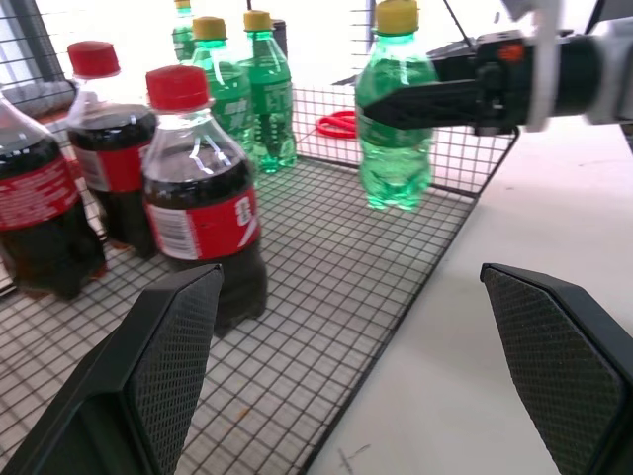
Locate a bottle and estimate the distance from the camera (meters).
column 394, row 159, 0.309m
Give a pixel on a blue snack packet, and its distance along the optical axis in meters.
There isn't a blue snack packet in this view.
